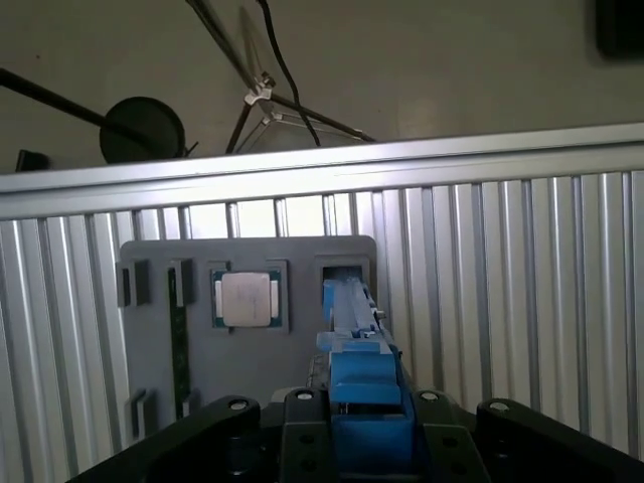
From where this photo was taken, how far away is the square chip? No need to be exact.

12 in.

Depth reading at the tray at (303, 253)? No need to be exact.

Estimated at 12 in.

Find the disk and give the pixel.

(352, 313)

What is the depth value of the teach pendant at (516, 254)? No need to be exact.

I can't tell, because I don't see any teach pendant.

